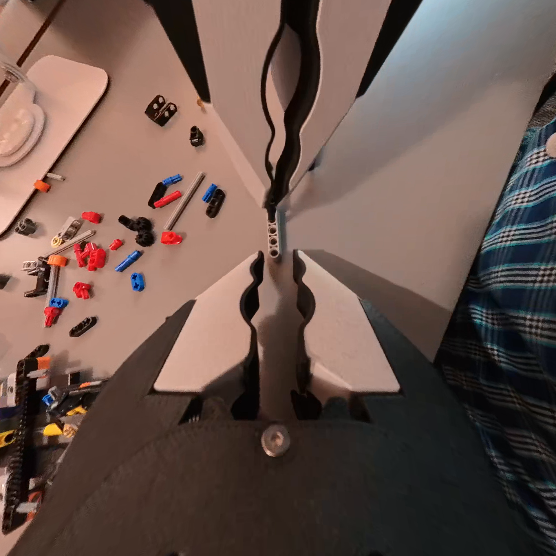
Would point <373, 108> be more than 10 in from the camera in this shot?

no

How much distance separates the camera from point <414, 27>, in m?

0.173 m

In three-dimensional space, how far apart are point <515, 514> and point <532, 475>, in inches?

1.3 in

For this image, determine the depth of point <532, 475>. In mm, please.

105 mm

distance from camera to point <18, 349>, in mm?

201 mm

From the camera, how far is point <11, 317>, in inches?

8.4 in

